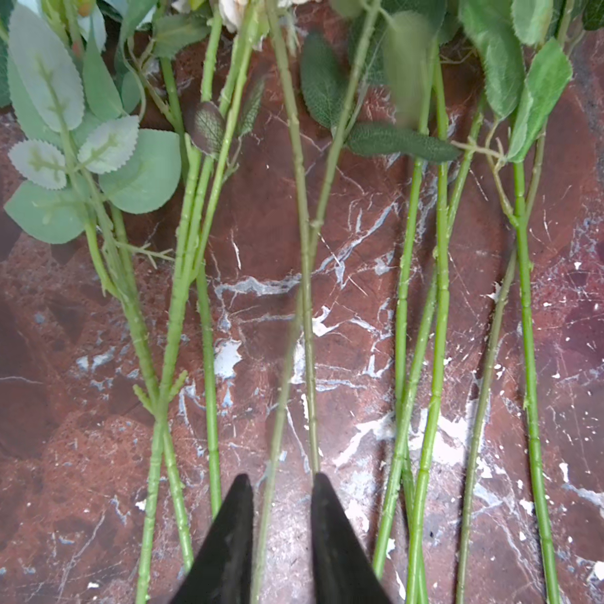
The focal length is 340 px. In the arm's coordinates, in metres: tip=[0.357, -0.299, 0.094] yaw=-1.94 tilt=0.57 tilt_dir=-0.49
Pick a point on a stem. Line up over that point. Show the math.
Stem: pixel (510, 271)
Spot straight below the gripper: (265, 422)
Gap right in the picture ≈ 0.134 m
Gap up in the picture ≈ 0.075 m
Picture right, in the arm's axes = (cos(yaw), sin(yaw)) = (cos(-1.94), sin(-1.94)) = (-0.361, -0.933)
Picture up, in the arm's axes = (-sin(yaw), cos(yaw)) = (0.933, -0.361)
Move = gap right × picture right + gap up × picture up = 0.134 × (-0.361, -0.933) + 0.075 × (0.933, -0.361) = (0.022, -0.152) m
New position = tip + move = (0.357, -0.299) + (0.022, -0.152) = (0.379, -0.451) m
Length of the move = √(0.022² + (-0.152)²) = 0.154 m
Lined up before moving (within 0.02 m)? 0.154 ≥ 0.02, so no
